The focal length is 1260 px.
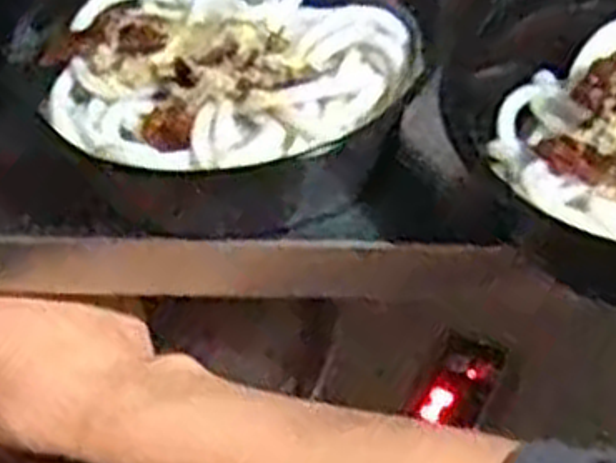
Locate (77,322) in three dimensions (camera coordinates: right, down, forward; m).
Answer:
(-0.094, 0.037, 0.520)

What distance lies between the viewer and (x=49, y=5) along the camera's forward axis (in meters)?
0.527

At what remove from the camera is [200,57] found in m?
0.485

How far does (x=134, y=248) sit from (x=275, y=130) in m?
0.078

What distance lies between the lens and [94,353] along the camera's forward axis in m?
0.511

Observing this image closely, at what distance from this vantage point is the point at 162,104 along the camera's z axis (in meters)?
0.488

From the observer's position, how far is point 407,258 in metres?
0.487

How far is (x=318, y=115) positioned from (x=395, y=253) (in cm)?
6.1

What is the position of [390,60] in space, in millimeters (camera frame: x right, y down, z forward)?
(33, -68, 496)

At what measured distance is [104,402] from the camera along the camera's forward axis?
47.6 cm

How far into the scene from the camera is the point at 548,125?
479 millimetres

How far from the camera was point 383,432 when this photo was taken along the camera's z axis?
0.439 metres

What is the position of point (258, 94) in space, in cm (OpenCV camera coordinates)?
(-1.9, -5.2, 47.7)

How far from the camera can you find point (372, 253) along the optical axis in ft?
1.599
